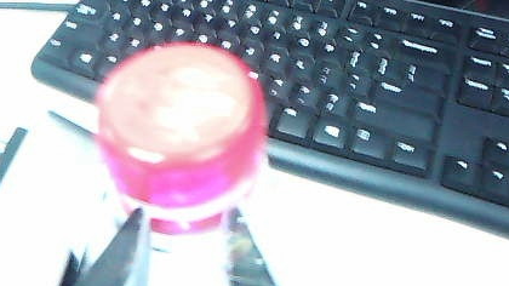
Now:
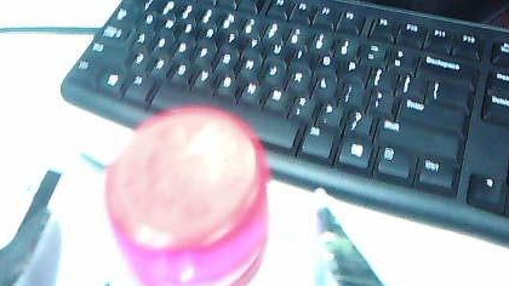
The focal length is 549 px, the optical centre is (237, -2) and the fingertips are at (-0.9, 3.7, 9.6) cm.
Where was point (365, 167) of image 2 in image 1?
[340, 148]
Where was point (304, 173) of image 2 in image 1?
[278, 153]
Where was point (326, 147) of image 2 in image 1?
[302, 127]
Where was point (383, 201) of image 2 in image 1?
[356, 181]
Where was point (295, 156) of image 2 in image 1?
[270, 137]
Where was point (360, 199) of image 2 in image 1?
[333, 179]
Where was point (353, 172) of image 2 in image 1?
[328, 152]
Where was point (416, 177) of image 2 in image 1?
[390, 158]
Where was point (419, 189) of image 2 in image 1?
[393, 170]
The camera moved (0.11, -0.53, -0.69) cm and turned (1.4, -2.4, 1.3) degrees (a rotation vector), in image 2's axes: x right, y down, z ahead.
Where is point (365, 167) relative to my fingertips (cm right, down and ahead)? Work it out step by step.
In image 1: (340, 148)
Lens distortion: small
Without the rotation = (340, 148) rotated by (-1.4, 2.4, -1.3) degrees = (368, 161)
Shift in y = 161 - 167 = -6 px, too small to triangulate
Depth ≈ 33.9 cm
Right of the camera = (x - centre x) × depth / focal length = (365 - 237) × 33.9 / 549 = 7.9 cm
Down from the camera = (y - centre y) × depth / focal length = (167 - (-2)) × 33.9 / 549 = 10.4 cm
Offset = (right, down, depth) - fingertips = (7.9, 10.4, 33.9) - (-0.9, 3.7, 9.6) = (8.8, 6.7, 24.3) cm
Would the fingertips close on that exact spot? no
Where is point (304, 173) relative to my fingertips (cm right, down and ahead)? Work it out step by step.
In image 1: (278, 153)
Lens distortion: small
Without the rotation = (278, 153) rotated by (-1.4, 2.4, -1.3) degrees = (305, 167)
Shift in y = 167 - 173 = -6 px, too small to triangulate
Depth ≈ 34.8 cm
Right of the camera = (x - centre x) × depth / focal length = (304 - 237) × 34.8 / 549 = 4.2 cm
Down from the camera = (y - centre y) × depth / focal length = (173 - (-2)) × 34.8 / 549 = 11.1 cm
Offset = (right, down, depth) - fingertips = (4.2, 11.1, 34.8) - (-0.9, 3.7, 9.6) = (5.1, 7.4, 25.2) cm
Would the fingertips close on that exact spot? no
